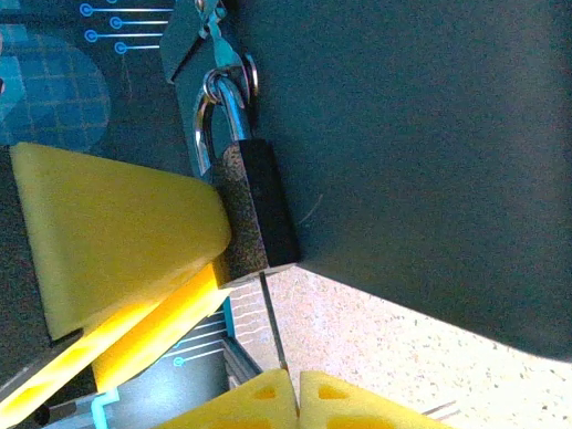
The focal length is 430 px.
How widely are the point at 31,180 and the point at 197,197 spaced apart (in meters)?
0.031

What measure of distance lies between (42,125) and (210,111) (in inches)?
25.74

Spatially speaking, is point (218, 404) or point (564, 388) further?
point (564, 388)

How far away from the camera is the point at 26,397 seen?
8.0cm

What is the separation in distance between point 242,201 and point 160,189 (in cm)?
1.8

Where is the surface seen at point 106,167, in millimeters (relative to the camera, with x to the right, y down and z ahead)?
(-33, -9, 81)

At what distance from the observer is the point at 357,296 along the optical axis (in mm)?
322

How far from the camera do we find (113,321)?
8.0 centimetres

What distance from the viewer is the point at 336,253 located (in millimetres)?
86

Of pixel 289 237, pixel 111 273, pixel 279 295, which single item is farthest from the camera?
pixel 279 295

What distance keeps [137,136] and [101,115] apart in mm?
62

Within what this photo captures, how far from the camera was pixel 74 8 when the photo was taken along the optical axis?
2.159 ft

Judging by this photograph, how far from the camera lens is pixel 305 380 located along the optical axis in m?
0.082

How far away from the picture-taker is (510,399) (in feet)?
0.665

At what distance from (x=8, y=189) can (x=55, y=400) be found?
7.5 centimetres

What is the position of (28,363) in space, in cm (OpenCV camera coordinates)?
(-4.1, 2.4, 6.8)

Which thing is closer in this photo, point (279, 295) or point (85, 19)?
point (279, 295)

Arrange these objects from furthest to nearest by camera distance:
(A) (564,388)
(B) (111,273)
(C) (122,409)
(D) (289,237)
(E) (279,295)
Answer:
(C) (122,409) → (E) (279,295) → (A) (564,388) → (D) (289,237) → (B) (111,273)

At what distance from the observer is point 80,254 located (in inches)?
2.83

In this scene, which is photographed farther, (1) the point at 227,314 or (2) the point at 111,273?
(1) the point at 227,314

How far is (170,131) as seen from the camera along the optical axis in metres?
0.736

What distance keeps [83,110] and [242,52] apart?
65.9 cm

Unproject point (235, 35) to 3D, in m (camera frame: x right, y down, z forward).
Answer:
(-0.013, -0.044, 0.109)
